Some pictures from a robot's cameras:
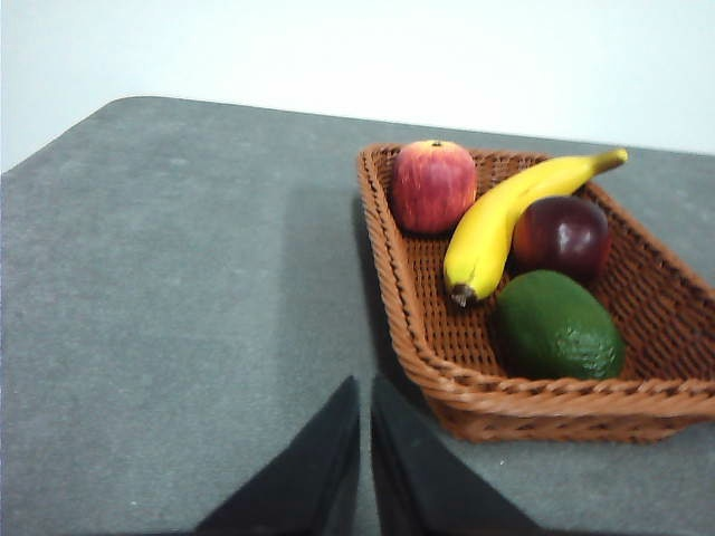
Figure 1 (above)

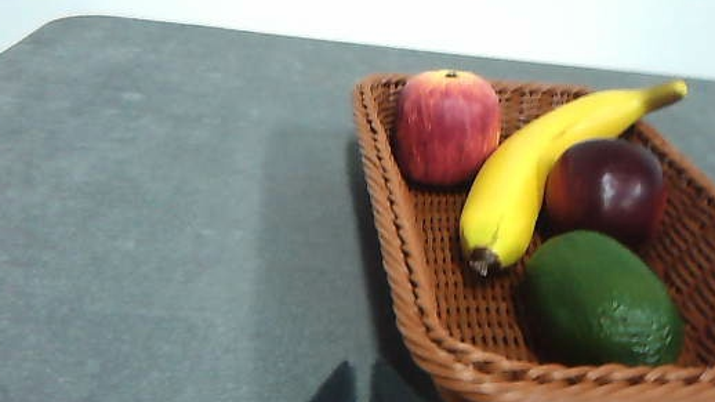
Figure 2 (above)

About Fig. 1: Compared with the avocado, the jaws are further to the left in the image.
